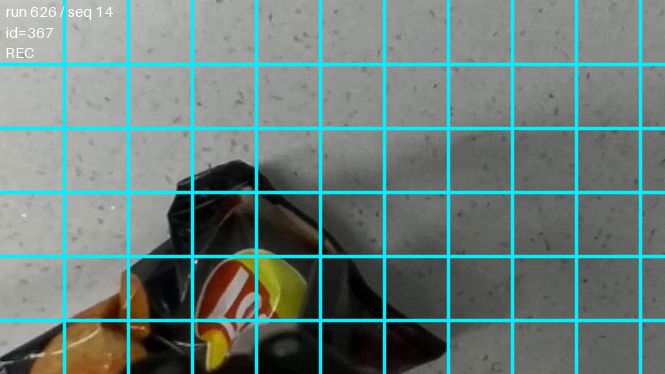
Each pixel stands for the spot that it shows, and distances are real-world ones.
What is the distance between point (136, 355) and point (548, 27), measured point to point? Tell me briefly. The 3D distance between point (136, 355) and point (548, 27) comes to 8.4 inches.
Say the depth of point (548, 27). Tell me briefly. The camera's distance to point (548, 27) comes out to 11.1 inches.
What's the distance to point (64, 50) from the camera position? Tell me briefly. Looking through the camera, point (64, 50) is about 10.9 inches away.
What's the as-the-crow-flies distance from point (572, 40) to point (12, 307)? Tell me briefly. Point (572, 40) and point (12, 307) are 10.4 inches apart.
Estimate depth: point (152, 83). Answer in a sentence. As far as I can tell, point (152, 83) is 11.1 inches from the camera.
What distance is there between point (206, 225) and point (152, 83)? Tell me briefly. The distance from point (206, 225) to point (152, 83) is 2.6 inches.
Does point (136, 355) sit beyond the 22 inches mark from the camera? no
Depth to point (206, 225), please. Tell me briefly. Along the camera's viewing axis, point (206, 225) is 10.2 inches out.
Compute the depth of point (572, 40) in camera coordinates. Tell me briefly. Point (572, 40) has a depth from the camera of 11.2 inches.
